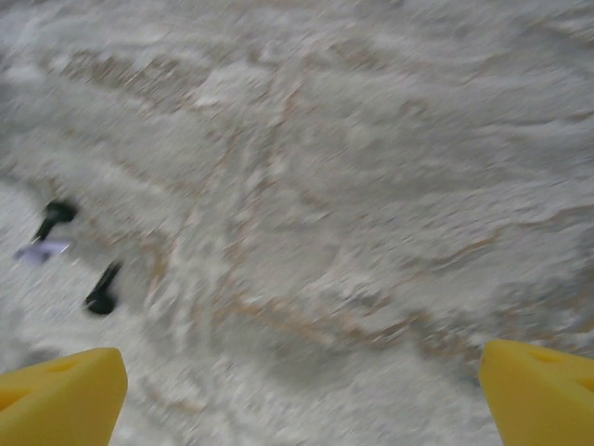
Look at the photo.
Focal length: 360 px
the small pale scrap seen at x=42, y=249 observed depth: 24 cm
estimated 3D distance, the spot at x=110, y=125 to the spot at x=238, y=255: 14 cm
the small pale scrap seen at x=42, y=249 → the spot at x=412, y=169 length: 24 cm
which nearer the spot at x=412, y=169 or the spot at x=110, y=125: The spot at x=412, y=169
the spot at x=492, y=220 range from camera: 19 cm
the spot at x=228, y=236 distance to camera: 21 cm
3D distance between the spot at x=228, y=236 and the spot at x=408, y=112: 13 cm
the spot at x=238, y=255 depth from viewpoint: 21 cm
